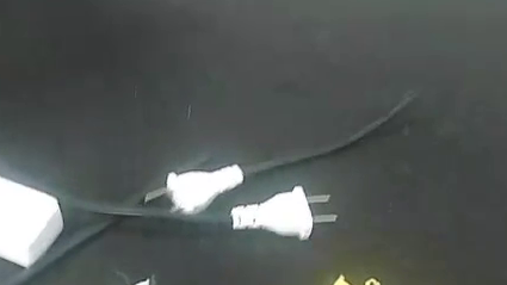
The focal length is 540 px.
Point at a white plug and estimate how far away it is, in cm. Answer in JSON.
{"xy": [192, 189], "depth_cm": 27.4}
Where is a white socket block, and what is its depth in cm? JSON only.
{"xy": [7, 218], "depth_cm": 24.6}
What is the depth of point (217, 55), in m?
0.356
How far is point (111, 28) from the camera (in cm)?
36.8
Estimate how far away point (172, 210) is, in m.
0.265
